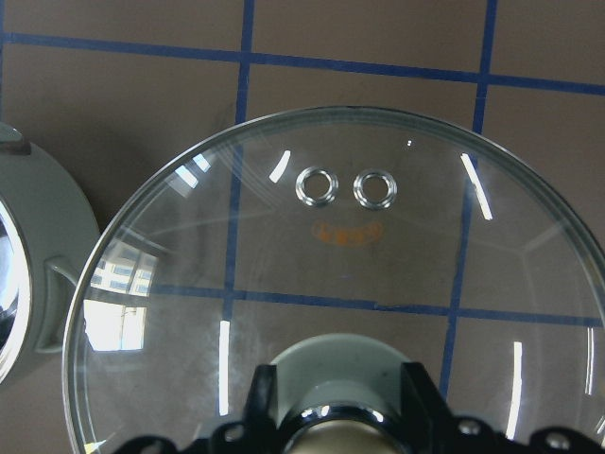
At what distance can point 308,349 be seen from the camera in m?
0.153

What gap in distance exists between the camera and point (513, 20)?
423 mm

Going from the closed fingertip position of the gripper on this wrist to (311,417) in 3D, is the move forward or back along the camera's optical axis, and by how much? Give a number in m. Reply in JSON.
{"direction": "back", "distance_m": 0.030}

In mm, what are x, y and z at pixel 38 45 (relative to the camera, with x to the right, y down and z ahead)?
(-262, -173, 422)

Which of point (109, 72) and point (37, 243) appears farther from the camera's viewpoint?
point (109, 72)

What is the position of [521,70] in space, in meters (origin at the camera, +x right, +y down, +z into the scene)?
(0.210, -0.151, 0.429)

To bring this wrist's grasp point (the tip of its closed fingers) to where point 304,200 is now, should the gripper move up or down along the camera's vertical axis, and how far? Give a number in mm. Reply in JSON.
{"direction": "up", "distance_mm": 73}

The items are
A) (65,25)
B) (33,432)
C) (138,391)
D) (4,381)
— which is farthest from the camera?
(33,432)

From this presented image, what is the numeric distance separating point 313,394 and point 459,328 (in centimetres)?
35.1

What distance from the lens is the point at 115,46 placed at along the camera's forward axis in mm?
423

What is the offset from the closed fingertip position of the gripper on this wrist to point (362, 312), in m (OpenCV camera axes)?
(0.039, 0.021, 0.243)

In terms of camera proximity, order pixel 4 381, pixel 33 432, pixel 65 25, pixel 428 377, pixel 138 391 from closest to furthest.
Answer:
pixel 428 377
pixel 138 391
pixel 4 381
pixel 65 25
pixel 33 432

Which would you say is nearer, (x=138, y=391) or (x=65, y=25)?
(x=138, y=391)

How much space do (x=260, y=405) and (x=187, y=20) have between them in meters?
0.399

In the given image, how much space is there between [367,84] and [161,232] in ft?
0.956

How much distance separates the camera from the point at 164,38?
16.63 inches

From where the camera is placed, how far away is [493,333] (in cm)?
43.8

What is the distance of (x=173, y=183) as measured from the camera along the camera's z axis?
0.653 feet

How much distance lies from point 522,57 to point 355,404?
1.368 ft

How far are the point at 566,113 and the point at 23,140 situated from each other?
19.92 inches

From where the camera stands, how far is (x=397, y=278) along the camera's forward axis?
43.0 centimetres

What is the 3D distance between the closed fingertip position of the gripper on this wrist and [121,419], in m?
0.115

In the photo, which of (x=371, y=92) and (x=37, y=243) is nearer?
(x=37, y=243)

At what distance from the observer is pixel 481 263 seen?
1.434 feet

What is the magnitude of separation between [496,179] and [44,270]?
1.031 ft

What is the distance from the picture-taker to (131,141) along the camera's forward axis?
17.05 inches

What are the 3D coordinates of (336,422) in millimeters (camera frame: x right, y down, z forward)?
(8, 57, 126)
